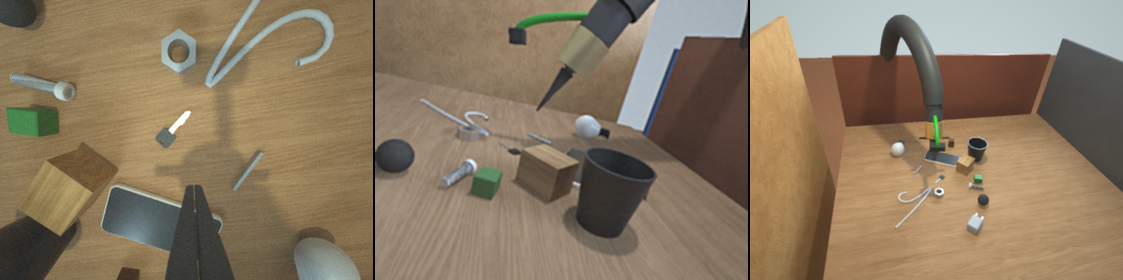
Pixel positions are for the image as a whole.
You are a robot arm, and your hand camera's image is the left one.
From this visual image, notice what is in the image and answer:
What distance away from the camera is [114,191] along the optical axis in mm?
181

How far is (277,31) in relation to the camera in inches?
5.78

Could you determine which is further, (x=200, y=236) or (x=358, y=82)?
(x=358, y=82)

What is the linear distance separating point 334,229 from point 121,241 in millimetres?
281

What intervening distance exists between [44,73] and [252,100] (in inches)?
9.07

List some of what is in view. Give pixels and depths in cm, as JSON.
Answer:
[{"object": "block", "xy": [66, 188], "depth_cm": 13.6}, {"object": "nut", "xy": [174, 43], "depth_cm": 14.3}, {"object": "bolt", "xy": [45, 85], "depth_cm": 15.2}, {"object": "phone", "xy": [143, 216], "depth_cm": 18.7}, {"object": "key", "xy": [169, 133], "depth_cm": 16.9}]

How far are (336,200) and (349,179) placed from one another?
0.029 m

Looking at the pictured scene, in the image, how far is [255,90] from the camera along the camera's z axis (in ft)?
0.521

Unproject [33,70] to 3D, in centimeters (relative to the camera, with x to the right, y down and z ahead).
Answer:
(-16.8, -7.6, 16.3)

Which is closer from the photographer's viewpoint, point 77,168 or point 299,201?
point 77,168

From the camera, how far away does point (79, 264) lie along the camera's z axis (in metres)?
0.217

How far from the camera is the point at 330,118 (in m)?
0.162

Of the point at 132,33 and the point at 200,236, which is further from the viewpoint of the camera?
the point at 132,33

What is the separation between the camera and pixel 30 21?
0.142 m

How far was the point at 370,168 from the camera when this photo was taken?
0.564 ft

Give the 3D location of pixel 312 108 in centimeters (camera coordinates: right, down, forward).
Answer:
(13.6, -3.4, 16.1)

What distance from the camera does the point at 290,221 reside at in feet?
0.624

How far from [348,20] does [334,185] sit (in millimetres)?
175
